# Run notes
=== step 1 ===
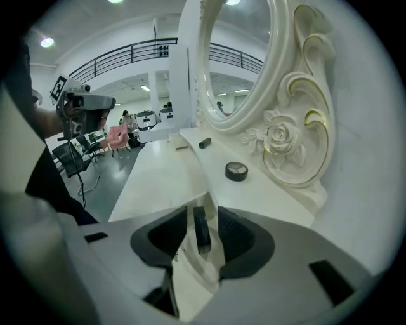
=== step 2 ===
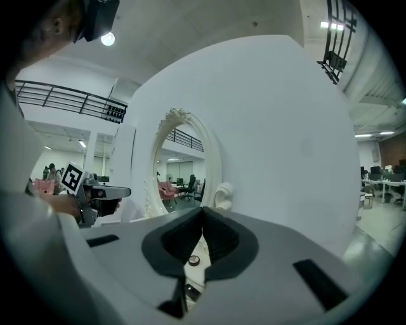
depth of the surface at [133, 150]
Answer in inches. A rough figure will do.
around 46 inches
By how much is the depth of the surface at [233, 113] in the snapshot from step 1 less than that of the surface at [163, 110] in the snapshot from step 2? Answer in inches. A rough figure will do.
19 inches
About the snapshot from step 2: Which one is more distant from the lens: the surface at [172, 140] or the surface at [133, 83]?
the surface at [133, 83]
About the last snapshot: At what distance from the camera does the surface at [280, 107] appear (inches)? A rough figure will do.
around 10 inches
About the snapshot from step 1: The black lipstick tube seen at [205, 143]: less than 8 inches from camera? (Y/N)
N
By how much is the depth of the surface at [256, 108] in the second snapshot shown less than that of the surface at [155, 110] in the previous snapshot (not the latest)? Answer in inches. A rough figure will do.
97 inches
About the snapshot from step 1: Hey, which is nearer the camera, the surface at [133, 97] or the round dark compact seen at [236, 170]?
the round dark compact seen at [236, 170]
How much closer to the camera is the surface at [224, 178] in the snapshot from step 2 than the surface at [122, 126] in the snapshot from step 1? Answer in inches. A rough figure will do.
79 inches
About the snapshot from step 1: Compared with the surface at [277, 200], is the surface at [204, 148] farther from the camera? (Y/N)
Y
